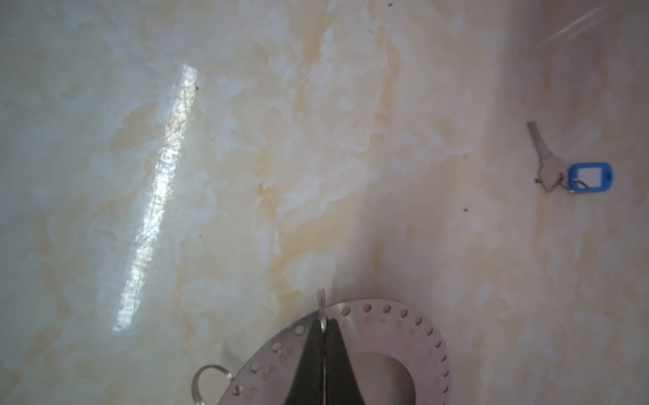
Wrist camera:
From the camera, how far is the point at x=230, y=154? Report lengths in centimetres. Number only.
12.3
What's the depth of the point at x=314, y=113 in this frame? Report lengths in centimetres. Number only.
13.3
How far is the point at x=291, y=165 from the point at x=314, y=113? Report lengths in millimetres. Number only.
32
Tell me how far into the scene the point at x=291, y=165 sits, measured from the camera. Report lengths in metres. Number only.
0.130
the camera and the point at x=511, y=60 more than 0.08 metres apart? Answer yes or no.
yes
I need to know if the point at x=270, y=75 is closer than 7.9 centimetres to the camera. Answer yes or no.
no
